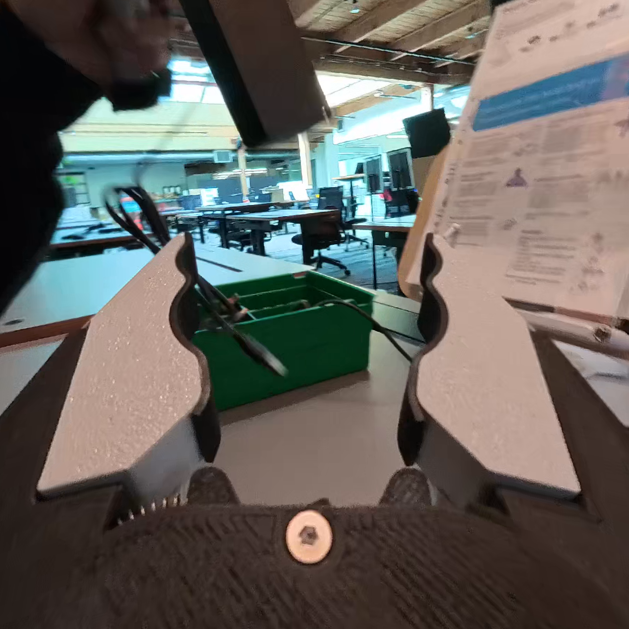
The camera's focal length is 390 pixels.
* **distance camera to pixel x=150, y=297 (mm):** 96
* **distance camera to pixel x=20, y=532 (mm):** 57
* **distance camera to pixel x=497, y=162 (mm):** 453
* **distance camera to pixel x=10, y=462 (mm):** 64
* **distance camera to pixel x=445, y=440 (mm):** 70
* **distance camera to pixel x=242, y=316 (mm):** 495
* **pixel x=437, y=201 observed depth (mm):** 516
